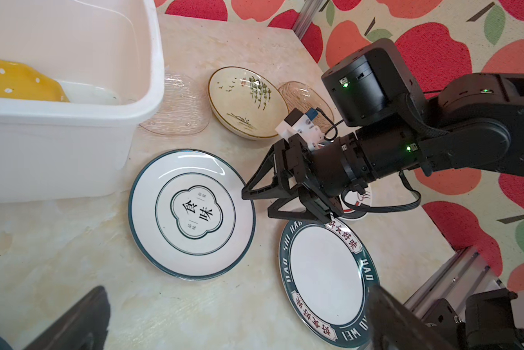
(1) would moving the gripper left put more distance between it and the lettered plate at (192, 221)?
Solution: no
(2) do the fingertips overshoot the lettered plate at (192, 221) when the gripper goes 10 cm forward?
Solution: no
